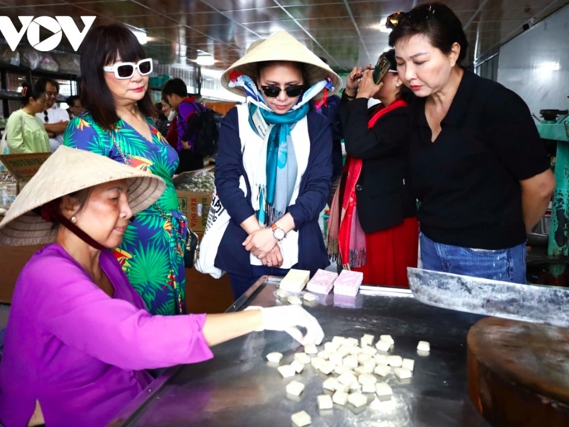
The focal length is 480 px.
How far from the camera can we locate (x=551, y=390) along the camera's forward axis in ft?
2.68

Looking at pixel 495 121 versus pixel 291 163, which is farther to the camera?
pixel 291 163

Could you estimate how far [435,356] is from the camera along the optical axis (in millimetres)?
1152

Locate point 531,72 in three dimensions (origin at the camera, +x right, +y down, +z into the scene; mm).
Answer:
(3915, -2245, 7645)

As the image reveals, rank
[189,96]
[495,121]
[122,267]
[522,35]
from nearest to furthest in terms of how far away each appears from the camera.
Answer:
[495,121] < [122,267] < [189,96] < [522,35]

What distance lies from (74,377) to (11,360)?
148mm

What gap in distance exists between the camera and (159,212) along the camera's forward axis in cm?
175

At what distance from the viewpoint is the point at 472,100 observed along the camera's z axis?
58.0 inches

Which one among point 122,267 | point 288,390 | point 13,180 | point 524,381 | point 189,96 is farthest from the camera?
point 189,96

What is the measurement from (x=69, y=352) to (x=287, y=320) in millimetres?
504

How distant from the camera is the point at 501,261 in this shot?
1568 mm

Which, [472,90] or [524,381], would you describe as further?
[472,90]

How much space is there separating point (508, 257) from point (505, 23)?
6.75 m

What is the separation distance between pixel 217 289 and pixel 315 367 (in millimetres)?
2087

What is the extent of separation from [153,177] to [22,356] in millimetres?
570

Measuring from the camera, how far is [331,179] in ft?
6.75

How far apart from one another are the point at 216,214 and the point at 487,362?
4.01ft

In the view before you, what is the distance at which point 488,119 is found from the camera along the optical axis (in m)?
1.43

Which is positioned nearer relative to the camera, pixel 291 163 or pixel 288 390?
pixel 288 390

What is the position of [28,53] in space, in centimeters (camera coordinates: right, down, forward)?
(-398, -249, 750)

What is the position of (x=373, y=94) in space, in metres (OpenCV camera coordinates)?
(0.36, -0.48, 1.96)

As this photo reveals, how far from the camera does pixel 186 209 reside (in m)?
3.44

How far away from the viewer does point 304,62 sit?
1.81 meters
